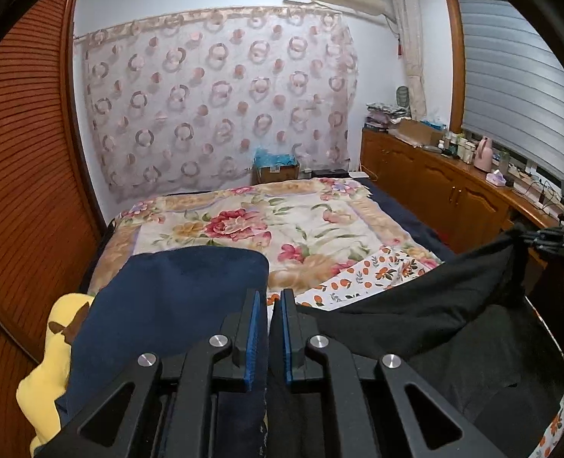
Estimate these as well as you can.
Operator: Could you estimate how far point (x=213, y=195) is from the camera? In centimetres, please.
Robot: 118.0 centimetres
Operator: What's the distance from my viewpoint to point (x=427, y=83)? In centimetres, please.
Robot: 153.0 centimetres
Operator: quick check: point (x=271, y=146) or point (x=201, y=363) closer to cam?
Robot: point (x=201, y=363)
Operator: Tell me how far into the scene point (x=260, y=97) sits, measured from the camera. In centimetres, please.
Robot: 169.4 centimetres
